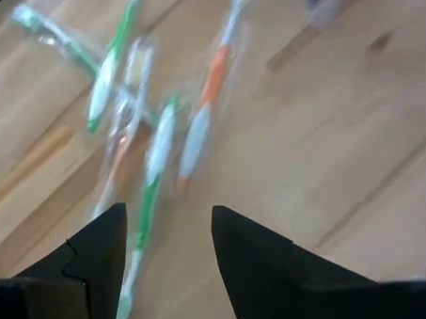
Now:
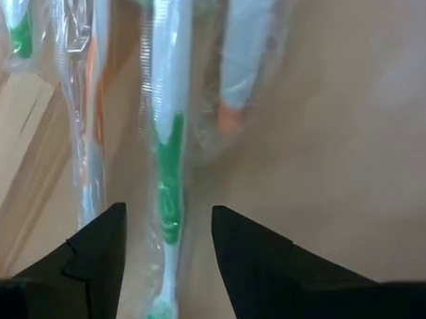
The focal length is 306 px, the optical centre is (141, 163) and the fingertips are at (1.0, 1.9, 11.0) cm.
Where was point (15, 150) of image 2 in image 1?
[53, 183]
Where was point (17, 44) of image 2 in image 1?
[91, 125]
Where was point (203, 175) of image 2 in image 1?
[165, 208]
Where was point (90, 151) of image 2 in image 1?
[107, 186]
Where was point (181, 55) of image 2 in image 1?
[167, 146]
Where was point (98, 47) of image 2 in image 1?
[128, 137]
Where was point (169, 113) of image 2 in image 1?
[155, 172]
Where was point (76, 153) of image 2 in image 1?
[100, 184]
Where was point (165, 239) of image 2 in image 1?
[136, 244]
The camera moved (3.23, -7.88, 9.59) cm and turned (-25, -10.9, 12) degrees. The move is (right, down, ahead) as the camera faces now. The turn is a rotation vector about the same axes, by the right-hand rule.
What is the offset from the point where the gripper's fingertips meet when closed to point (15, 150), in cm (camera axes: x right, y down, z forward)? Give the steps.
Same point in image 1: (53, 183)
Lens distortion: small
Without the rotation = (53, 183) rotated by (25, 10.9, -12) degrees = (102, 59)
Shift in y = 59 - 150 = -91 px
Pixels from centre = 59 - 163 = -104 px
Depth = (focal length * move down - pixels from centre * move ahead) / shift = (306 * (-7.88) - (-104) * 9.59) / (-91) = (-2411.28 - (-997.36)) / (-91) = -1413.92 / (-91) = 15.5 cm
Right of the camera = (x - centre x) * depth / focal length = (15 - 141) * 15.5 / 306 = -6.4 cm
Down from the camera = (y - centre y) * depth / focal length = (150 - 163) * 15.5 / 306 = -0.7 cm
Offset = (right, down, depth) - fingertips = (-6.4, -0.7, 15.5) - (1.0, 1.9, 11.0) = (-7.4, -2.6, 4.5) cm
Is that point where the fingertips would close? no
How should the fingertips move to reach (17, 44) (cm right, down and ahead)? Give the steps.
Same point in image 1: (91, 125)
Lens distortion: small
Without the rotation = (91, 125) rotated by (25, 10.9, -12) degrees = (124, -19)
Shift in x = 124 - 17 = 107 px
Pixels from centre = 124 - 141 = -17 px
Depth = (focal length * move right - pixels from centre * move ahead) / shift = (306 * 3.23 - (-17) * 9.59) / 107 = (988.38 - (-163.03)) / 107 = 1151.41 / 107 = 10.8 cm
Right of the camera = (x - centre x) * depth / focal length = (17 - 141) * 10.8 / 306 = -4.4 cm
Down from the camera = (y - centre y) * depth / focal length = (44 - 163) * 10.8 / 306 = -4.2 cm
Offset = (right, down, depth) - fingertips = (-4.4, -4.2, 10.8) - (1.0, 1.9, 11.0) = (-5.4, -6.1, -0.2) cm
Is that point where the fingertips would close? no
